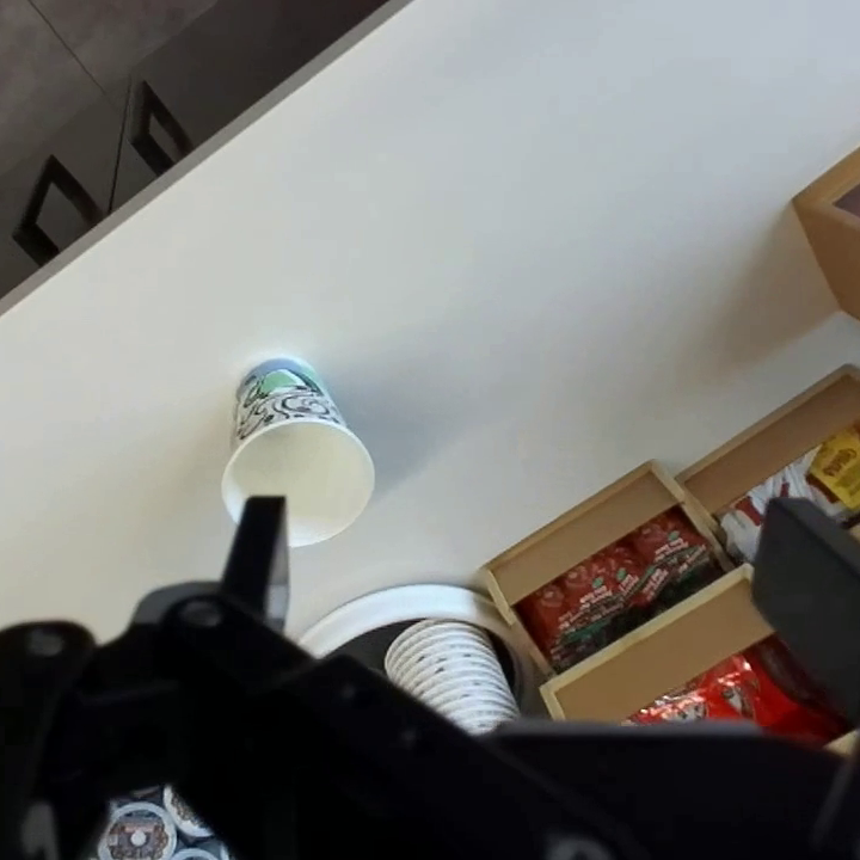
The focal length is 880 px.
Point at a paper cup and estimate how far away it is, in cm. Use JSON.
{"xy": [298, 461], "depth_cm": 50.0}
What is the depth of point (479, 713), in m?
0.635
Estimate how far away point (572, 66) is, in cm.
52.2
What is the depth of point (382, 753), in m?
0.083
